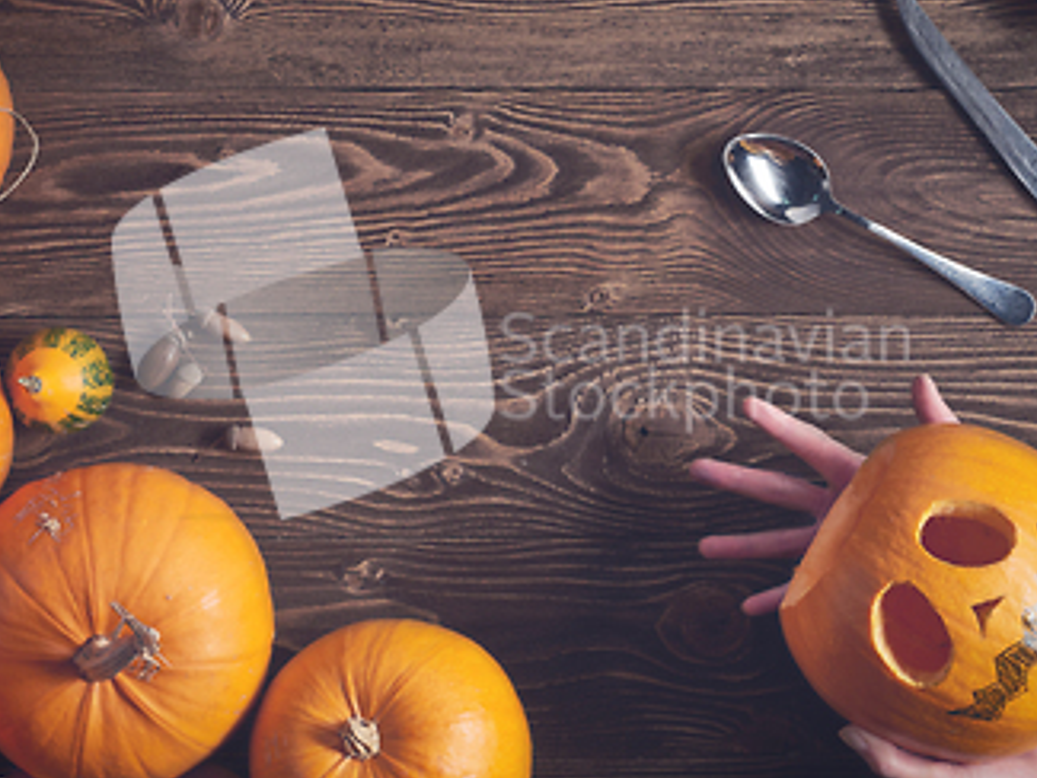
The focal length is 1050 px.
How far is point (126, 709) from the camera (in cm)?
44.4
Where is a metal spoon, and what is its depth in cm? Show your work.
Position in the image: (812, 192)
Endpoints: (722, 148), (1032, 317)
Apparent span = √((1032 - 722)² + (317 - 148)²) = 353 px
Actual span ≈ 18.1 cm
Distance = focal length × actual span / apparent span = 1050 × 18.1 / 353 = 53.8 cm
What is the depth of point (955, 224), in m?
0.55
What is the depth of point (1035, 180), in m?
0.54
